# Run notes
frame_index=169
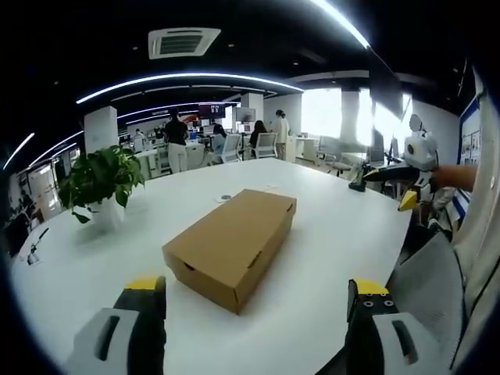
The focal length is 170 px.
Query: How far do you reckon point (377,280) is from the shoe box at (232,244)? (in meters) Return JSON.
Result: {"answer_m": 0.325}
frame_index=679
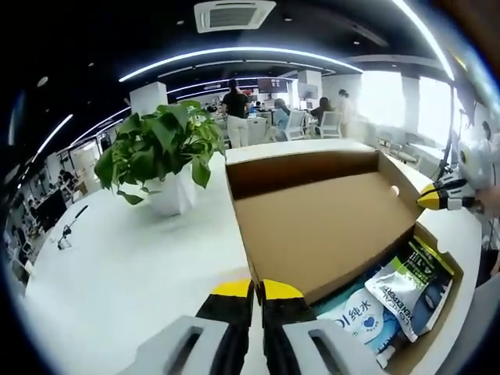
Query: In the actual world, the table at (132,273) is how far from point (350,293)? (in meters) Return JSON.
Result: {"answer_m": 0.402}
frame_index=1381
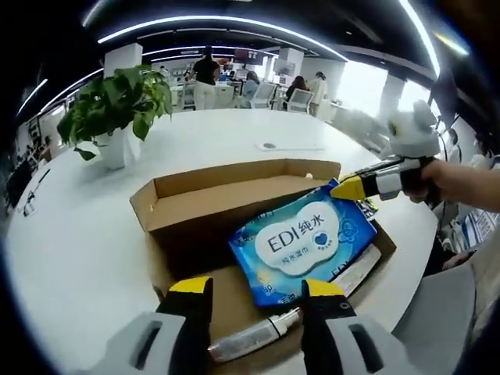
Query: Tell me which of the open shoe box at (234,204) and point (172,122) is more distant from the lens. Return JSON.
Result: {"answer": "point (172,122)"}
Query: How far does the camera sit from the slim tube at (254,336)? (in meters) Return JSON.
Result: {"answer_m": 0.135}
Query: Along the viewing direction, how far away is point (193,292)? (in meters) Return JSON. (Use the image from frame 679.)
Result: {"answer_m": 0.232}
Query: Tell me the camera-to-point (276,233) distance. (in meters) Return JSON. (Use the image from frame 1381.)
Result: {"answer_m": 0.193}
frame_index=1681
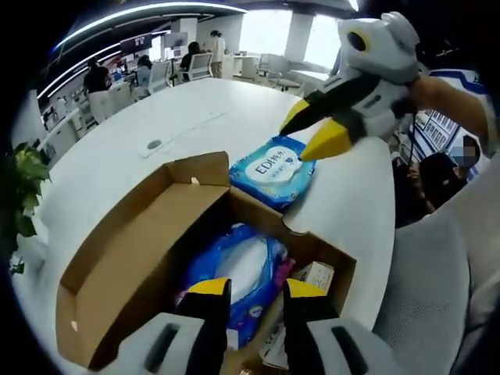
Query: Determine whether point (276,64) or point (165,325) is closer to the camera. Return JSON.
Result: {"answer": "point (165,325)"}
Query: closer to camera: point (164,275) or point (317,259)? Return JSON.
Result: {"answer": "point (164,275)"}
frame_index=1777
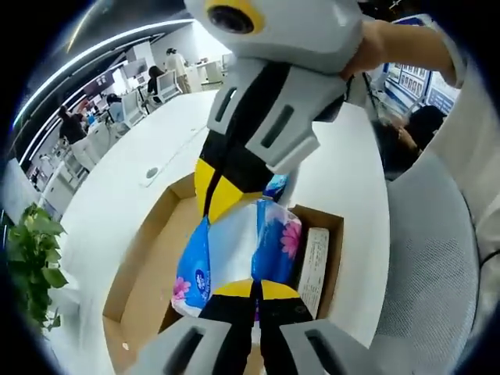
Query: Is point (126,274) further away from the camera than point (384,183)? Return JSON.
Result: {"answer": false}
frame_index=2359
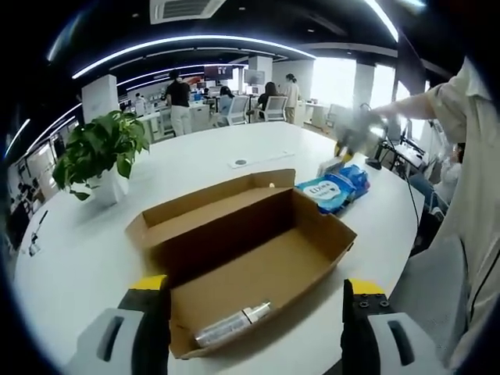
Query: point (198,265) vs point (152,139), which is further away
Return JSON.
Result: {"answer": "point (152,139)"}
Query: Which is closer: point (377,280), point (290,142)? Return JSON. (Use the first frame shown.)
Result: {"answer": "point (377,280)"}
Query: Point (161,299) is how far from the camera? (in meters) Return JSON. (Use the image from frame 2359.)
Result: {"answer_m": 0.073}
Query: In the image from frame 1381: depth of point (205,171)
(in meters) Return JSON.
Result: {"answer_m": 0.302}
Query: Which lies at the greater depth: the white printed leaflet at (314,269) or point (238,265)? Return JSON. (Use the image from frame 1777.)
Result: {"answer": "white printed leaflet at (314,269)"}
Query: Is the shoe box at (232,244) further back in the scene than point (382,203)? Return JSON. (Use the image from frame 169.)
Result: {"answer": false}
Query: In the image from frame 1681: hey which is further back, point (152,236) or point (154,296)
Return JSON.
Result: {"answer": "point (152,236)"}
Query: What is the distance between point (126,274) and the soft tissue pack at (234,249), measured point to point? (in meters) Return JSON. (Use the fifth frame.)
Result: {"answer_m": 0.247}
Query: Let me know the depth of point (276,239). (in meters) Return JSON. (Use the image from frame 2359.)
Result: {"answer_m": 0.323}
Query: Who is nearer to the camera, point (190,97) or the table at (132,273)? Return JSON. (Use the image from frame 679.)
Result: {"answer": "table at (132,273)"}
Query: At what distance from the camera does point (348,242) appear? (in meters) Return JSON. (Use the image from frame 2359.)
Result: {"answer_m": 0.237}
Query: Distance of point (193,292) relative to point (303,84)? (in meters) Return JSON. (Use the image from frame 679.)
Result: {"answer_m": 3.961}
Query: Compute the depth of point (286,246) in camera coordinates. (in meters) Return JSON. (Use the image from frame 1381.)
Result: {"answer_m": 0.183}
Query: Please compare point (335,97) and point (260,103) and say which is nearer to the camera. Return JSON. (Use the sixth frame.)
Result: {"answer": "point (260,103)"}
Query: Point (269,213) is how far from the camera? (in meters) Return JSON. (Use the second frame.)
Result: {"answer_m": 0.210}
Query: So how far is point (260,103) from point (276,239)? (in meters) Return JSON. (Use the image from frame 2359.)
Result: {"answer_m": 3.117}
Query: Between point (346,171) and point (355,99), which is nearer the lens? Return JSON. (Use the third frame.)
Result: {"answer": "point (346,171)"}
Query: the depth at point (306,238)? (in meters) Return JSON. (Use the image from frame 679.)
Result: {"answer_m": 0.184}
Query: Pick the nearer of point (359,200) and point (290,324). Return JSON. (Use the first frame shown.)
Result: {"answer": "point (290,324)"}
